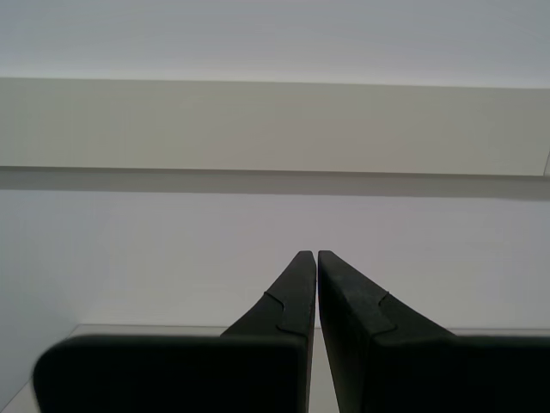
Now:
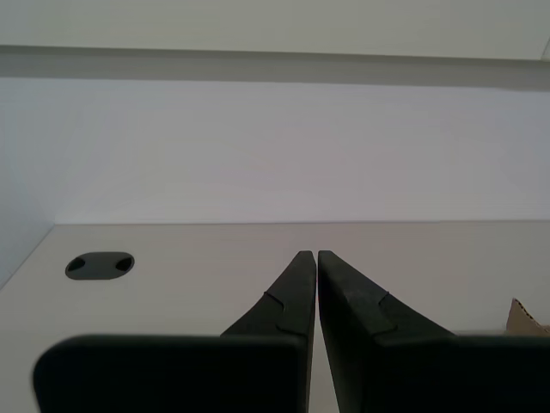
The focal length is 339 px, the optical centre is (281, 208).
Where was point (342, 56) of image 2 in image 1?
[360, 172]
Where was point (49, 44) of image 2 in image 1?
[103, 165]
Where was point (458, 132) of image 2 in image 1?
[476, 239]
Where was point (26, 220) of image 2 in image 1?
[52, 318]
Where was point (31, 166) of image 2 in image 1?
[67, 266]
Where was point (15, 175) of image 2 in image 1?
[52, 275]
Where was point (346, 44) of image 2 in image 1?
[363, 164]
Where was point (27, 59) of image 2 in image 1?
[82, 176]
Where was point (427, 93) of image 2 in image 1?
[442, 204]
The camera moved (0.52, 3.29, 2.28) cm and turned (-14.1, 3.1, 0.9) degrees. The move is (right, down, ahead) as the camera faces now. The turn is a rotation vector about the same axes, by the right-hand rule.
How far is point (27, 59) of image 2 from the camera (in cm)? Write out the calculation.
Match in image 1: (82, 176)
Lens distortion: small
Corrected for the turn = (82, 176) rotated by (14.1, -3.1, -0.9) degrees = (43, 89)
Parallax in y = 89 − 59 = 30 px
Pixels from centre = 89 − 208 = -119 px
Depth = (focal length × move down − pixels from centre × move ahead) ÷ parallax = (339 × 3.29 − (-119) × 2.28) ÷ 30 = (1115.31 − (-271.32)) ÷ 30 = 1386.63 ÷ 30 = 46.2 cm
